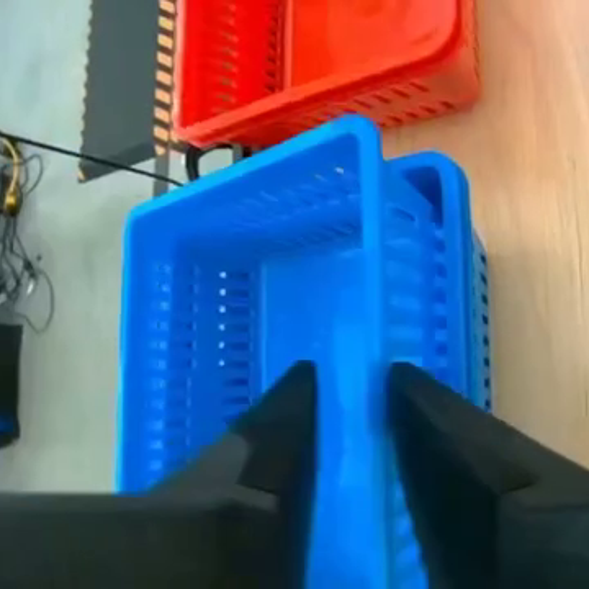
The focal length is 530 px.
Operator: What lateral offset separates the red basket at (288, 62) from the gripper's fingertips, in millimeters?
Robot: 20 mm to the left
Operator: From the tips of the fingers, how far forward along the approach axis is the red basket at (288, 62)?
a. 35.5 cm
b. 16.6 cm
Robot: b
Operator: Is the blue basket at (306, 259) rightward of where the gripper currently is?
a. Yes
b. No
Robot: b
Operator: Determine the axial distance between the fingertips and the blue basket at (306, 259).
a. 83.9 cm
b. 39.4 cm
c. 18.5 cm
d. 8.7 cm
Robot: d
